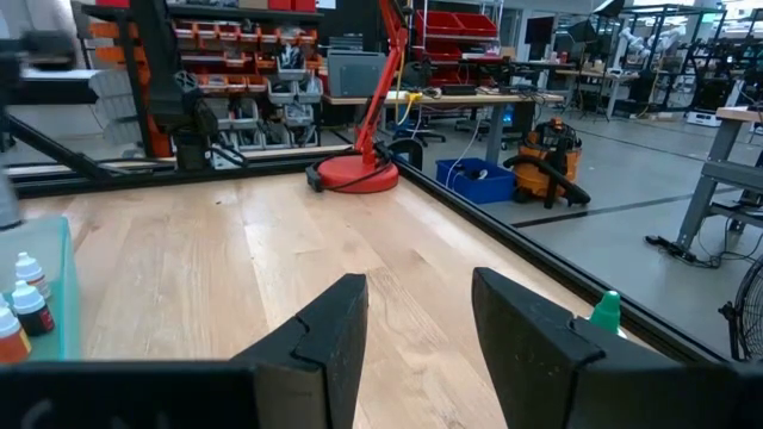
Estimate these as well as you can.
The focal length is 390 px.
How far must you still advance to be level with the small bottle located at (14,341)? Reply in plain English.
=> That'd be 7.7 centimeters.
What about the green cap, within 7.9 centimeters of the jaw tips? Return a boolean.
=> False
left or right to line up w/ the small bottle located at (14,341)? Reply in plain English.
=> Left.
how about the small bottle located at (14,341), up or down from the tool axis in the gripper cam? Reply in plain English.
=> Down, in the image.
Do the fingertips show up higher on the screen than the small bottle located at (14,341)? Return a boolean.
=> True.
